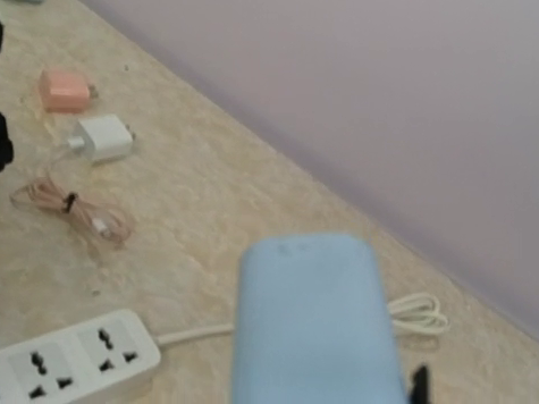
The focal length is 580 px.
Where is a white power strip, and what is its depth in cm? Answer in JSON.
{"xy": [99, 359], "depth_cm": 35.3}
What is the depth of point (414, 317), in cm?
57.2
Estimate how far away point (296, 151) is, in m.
0.708
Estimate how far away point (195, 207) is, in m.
0.550
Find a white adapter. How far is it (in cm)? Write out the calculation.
Location: (101, 137)
Edge pixels: (68, 143), (132, 134)
Size in the image = sqrt((132 - 68)^2 + (143 - 134)^2) = 65 px
Real size ≈ 6.1 cm
Depth = focal length * real size / size in the image = 580 * 6.1 / 65 = 54.4 cm
